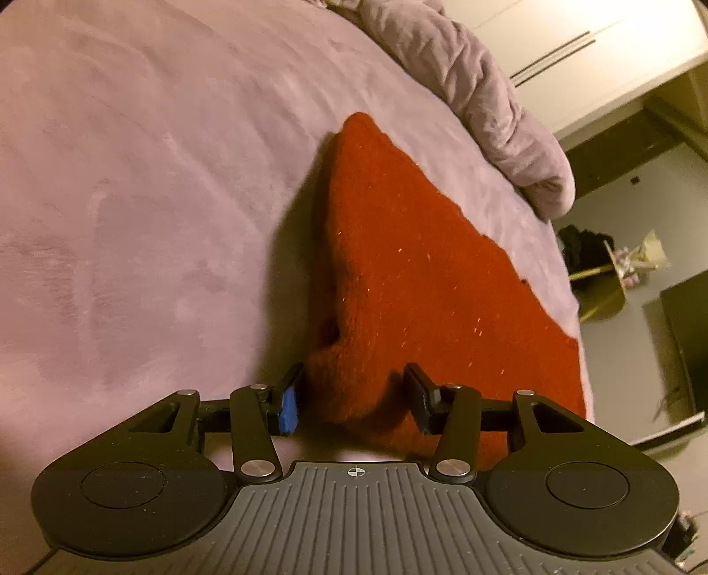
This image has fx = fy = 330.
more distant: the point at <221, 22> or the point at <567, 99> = The point at <567, 99>
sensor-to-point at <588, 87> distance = 138.0 centimeters
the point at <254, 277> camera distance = 17.3 centimeters
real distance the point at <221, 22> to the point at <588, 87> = 219.5 centimeters
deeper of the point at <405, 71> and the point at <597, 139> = The point at <597, 139>
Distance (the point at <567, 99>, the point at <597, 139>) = 198.4 centimeters
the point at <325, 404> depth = 13.0 centimeters
